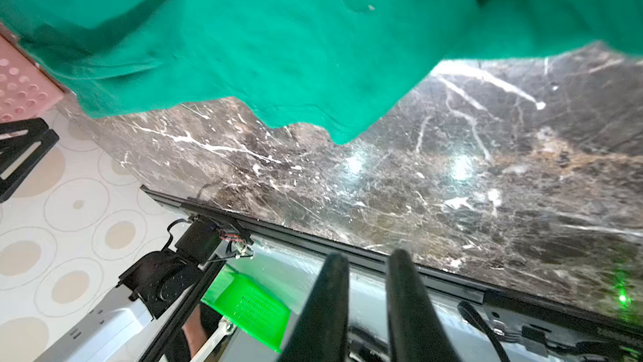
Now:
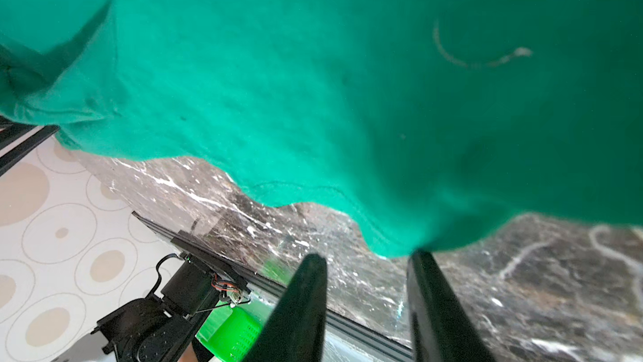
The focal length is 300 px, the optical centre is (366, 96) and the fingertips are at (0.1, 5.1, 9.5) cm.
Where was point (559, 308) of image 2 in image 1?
[449, 165]
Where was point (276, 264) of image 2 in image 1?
[276, 200]
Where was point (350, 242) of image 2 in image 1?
[329, 154]
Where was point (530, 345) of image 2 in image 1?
[446, 209]
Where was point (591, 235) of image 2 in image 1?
[447, 103]
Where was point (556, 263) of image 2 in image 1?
[438, 129]
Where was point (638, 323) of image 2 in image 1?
[484, 161]
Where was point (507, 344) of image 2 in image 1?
[435, 213]
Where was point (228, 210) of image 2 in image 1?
[237, 152]
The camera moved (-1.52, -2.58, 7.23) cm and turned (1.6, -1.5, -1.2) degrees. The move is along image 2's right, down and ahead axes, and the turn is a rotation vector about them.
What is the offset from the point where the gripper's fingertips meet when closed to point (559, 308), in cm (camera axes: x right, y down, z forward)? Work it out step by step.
Same point in image 1: (449, 165)
Lens distortion: small
Without the rotation = (449, 165) rotated by (-1.6, 1.5, 1.2) degrees = (457, 176)
Shift in y = 176 - 308 = -132 px
Pixels from centre = 176 - 96 = 80 px
Depth = (focal length · move down - pixels from centre · move ahead) / shift = (300 · (-2.58) - 80 · 7.23) / (-132) = (-774 - 578.4) / (-132) = -1352.4 / (-132) = 10.2 cm
Right of the camera ≈ 6.6 cm
Down from the camera ≈ 6.7 cm
From the fingertips = (right, down, depth) - fingertips = (6.6, 6.7, 10.2) - (0.1, 5.1, 9.5) = (6.5, 1.6, 0.7) cm
Between the fingers? no
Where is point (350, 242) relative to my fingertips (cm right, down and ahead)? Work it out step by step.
Same point in image 1: (329, 154)
Lens distortion: small
Without the rotation = (329, 154) rotated by (-1.6, 1.5, 1.2) degrees = (335, 162)
Shift in y = 162 - 242 = -80 px
Pixels from centre = 162 - 96 = 66 px
Depth = (focal length · move down - pixels from centre · move ahead) / shift = (300 · (-2.58) - 66 · 7.23) / (-80) = (-774 - 477.18) / (-80) = -1251.18 / (-80) = 15.6 cm
Right of the camera ≈ -0.8 cm
Down from the camera ≈ 7.1 cm
From the fingertips = (right, down, depth) - fingertips = (-0.8, 7.1, 15.6) - (0.1, 5.1, 9.5) = (-0.9, 2.0, 6.1) cm
Between the fingers? no
